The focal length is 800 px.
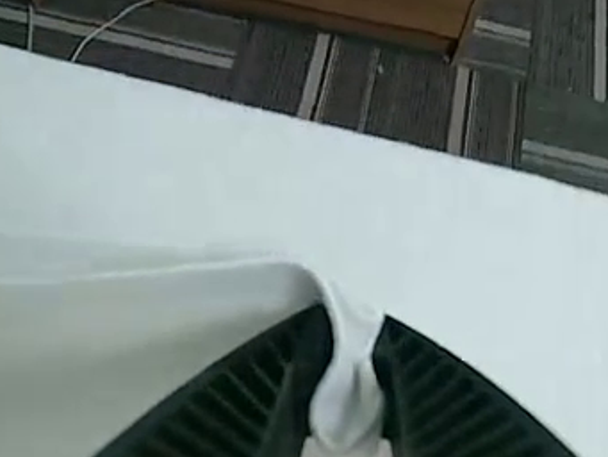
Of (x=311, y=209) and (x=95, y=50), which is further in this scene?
(x=95, y=50)

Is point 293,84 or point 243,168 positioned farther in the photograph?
point 293,84

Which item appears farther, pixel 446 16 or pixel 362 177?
pixel 446 16

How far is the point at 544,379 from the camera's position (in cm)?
30.4

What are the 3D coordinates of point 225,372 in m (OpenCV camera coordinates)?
(-0.011, 0.021, 0.117)

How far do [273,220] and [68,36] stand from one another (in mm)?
1188

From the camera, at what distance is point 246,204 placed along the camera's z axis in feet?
1.084

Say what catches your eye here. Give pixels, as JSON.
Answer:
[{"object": "white shirt", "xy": [20, 343]}]

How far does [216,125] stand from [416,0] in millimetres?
1108

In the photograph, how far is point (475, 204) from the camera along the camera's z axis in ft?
1.122

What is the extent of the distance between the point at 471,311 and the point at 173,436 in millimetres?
228

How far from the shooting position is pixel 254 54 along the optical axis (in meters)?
1.394

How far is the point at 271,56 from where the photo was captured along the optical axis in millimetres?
1395

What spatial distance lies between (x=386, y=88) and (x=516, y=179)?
1046 millimetres

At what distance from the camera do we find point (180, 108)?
350mm

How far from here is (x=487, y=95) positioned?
1.374 m

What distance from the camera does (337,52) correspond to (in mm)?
1399

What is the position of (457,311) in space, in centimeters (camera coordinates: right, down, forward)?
(6.1, 3.3, 31.6)
